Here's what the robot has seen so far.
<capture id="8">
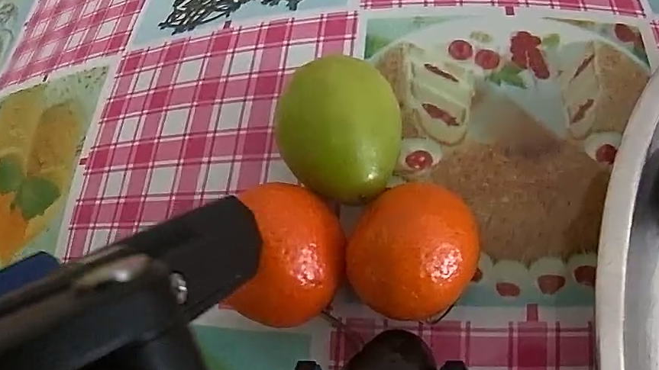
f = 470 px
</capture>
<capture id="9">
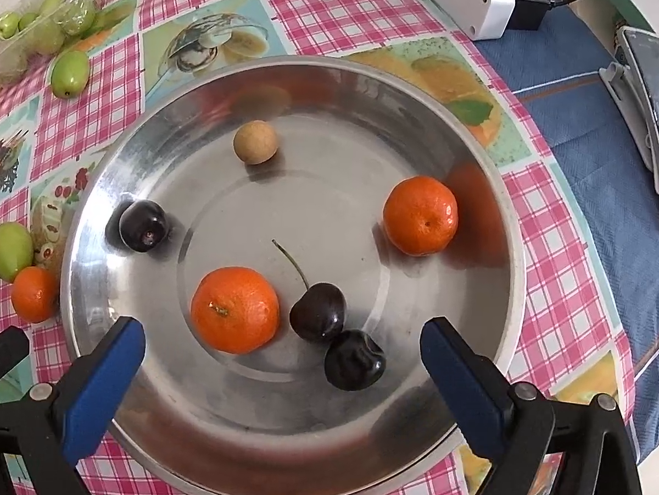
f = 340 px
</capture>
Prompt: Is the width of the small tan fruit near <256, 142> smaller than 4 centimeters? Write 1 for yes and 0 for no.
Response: 1

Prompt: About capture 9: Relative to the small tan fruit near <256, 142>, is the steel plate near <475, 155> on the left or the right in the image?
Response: right

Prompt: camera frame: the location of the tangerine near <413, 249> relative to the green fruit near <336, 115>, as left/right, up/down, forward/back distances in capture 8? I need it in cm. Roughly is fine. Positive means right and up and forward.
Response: [+2, -4, -1]

